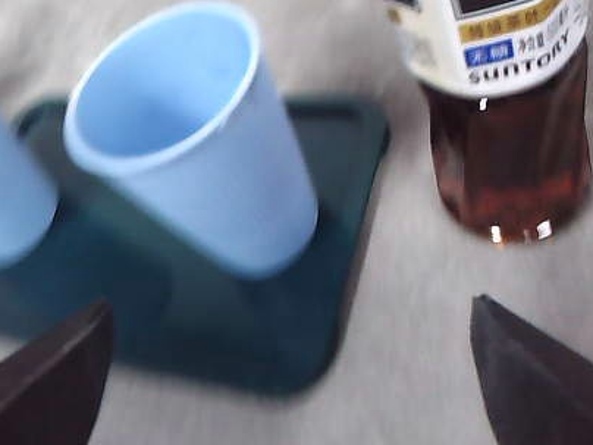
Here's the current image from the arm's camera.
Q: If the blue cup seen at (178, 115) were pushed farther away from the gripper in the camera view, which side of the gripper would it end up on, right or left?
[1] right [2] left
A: 2
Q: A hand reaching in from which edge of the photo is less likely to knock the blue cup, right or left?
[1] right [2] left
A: 1
